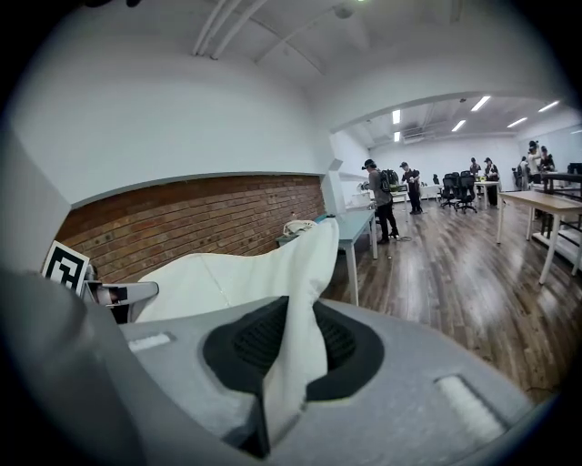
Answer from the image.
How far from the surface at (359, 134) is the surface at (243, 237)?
Straight-line distance, the surface at (243, 237) to the surface at (359, 134): 4.98 meters.

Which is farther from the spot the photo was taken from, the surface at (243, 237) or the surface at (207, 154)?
Comparing the surface at (243, 237) with the surface at (207, 154), the object at greater depth is the surface at (243, 237).

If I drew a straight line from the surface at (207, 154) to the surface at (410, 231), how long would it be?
The real-world distance between the surface at (207, 154) and the surface at (410, 231) is approximately 3.65 meters.

